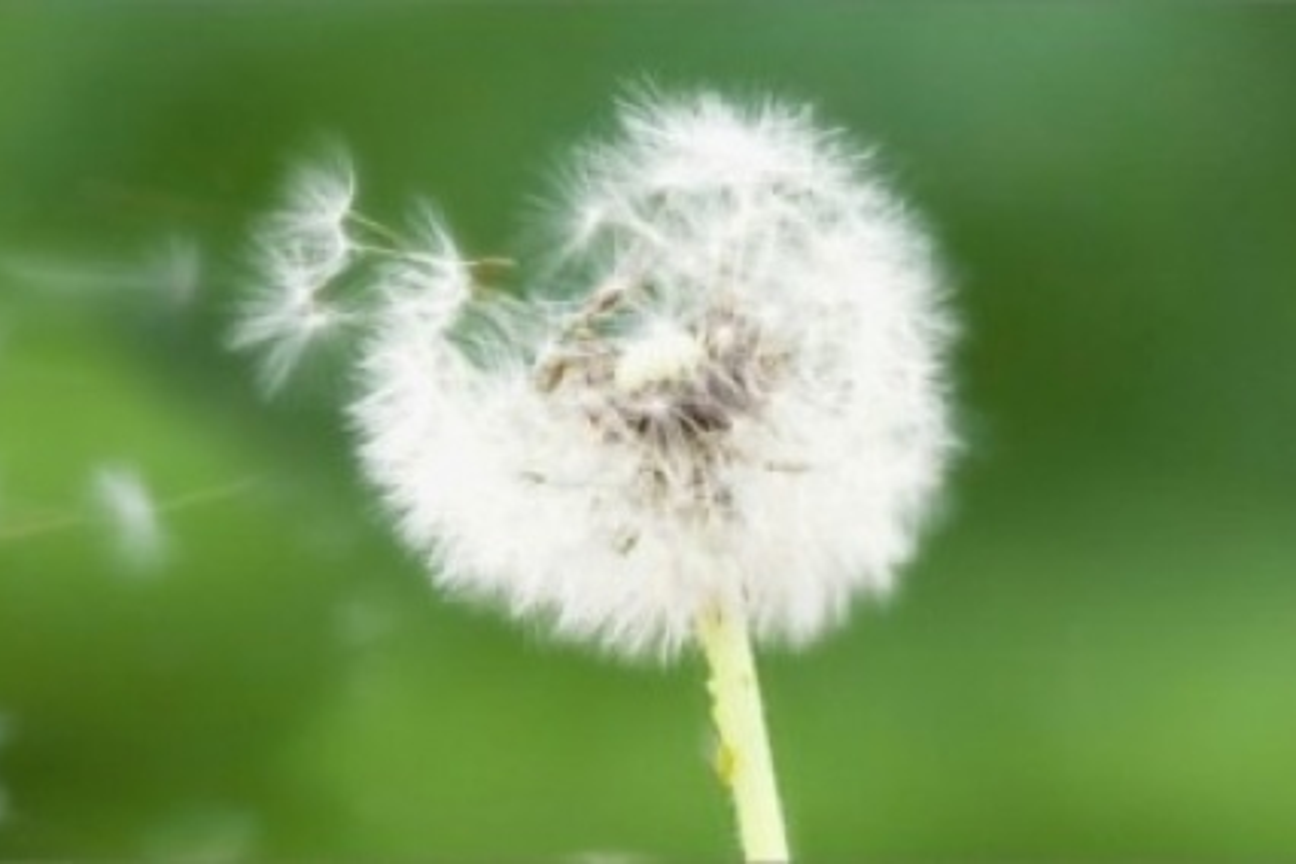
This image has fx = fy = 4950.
### Checking: how far is the white seed head near (676, 387) from my camera right now?
roughly 0.303 meters

### How wide is the white seed head near (676, 387) where the fingers would close on it?
roughly 0.037 meters

